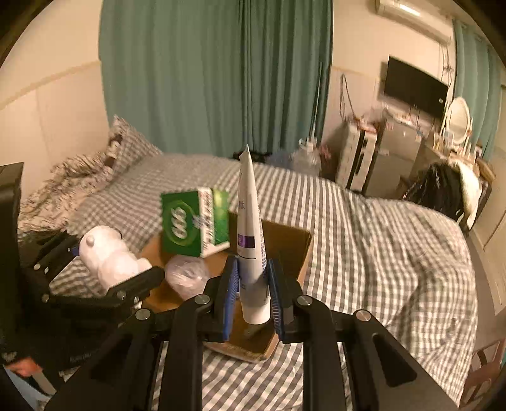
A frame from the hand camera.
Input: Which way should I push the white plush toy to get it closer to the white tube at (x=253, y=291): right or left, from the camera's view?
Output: Right.
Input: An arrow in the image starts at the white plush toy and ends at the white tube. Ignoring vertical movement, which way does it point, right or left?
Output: Right.
